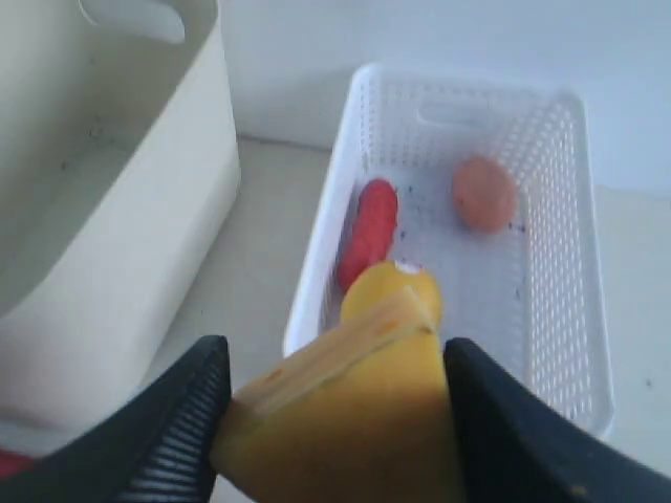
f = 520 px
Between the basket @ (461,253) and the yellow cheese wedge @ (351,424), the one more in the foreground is the yellow cheese wedge.
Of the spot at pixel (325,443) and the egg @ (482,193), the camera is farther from the egg @ (482,193).
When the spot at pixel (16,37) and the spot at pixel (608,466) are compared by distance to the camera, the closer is the spot at pixel (608,466).
